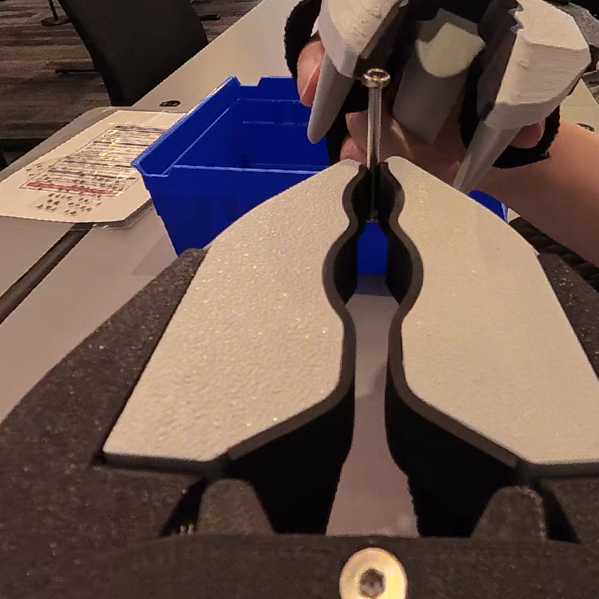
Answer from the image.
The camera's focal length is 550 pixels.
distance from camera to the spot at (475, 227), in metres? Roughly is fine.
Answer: 0.10 metres
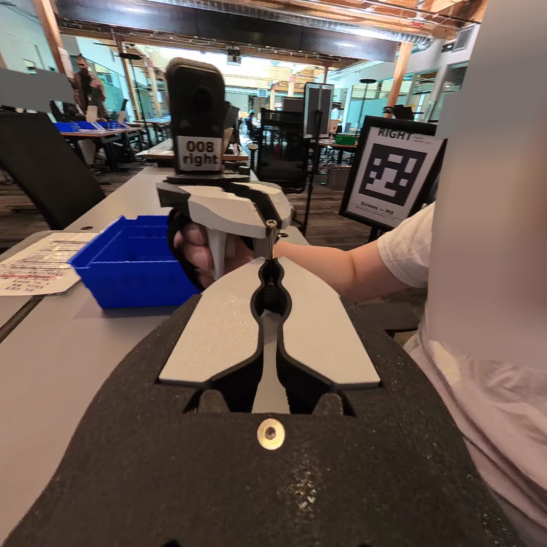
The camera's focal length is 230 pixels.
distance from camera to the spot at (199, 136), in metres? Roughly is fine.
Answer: 0.20 metres
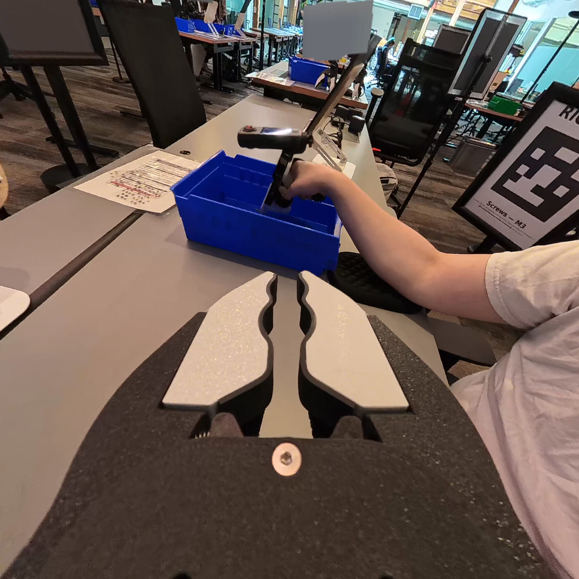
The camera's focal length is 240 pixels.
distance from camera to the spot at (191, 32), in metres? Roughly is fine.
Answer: 2.92 metres
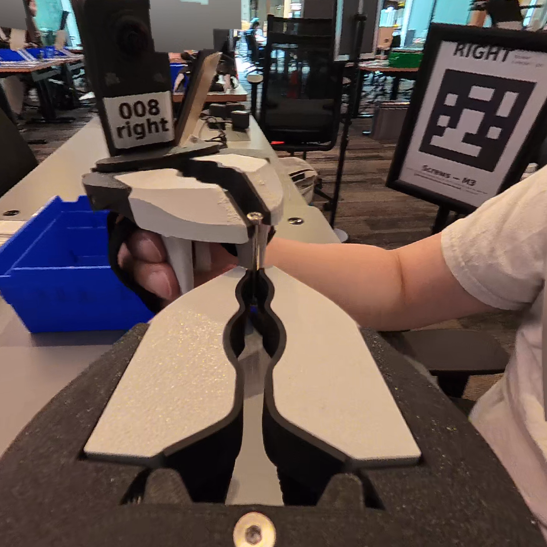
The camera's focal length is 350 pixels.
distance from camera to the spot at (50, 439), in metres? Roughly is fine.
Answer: 0.06 metres
